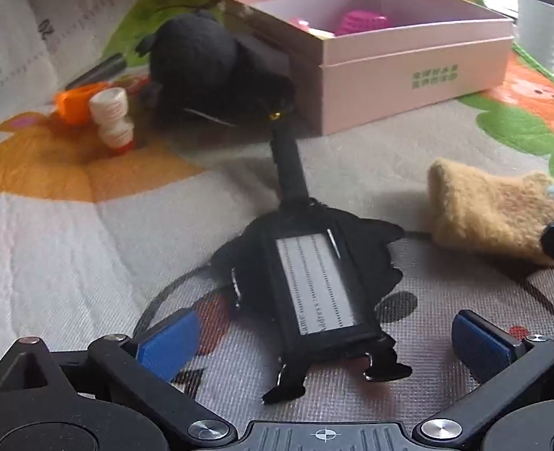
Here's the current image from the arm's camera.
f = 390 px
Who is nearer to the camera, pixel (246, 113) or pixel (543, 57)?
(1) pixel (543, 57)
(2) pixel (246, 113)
2
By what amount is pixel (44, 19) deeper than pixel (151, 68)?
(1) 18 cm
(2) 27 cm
1
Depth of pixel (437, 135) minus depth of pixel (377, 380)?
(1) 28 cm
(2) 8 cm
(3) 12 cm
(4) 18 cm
3
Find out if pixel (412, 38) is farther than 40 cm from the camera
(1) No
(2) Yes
1
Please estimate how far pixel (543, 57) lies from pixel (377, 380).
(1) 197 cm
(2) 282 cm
1
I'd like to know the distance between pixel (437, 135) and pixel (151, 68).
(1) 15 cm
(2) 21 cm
2
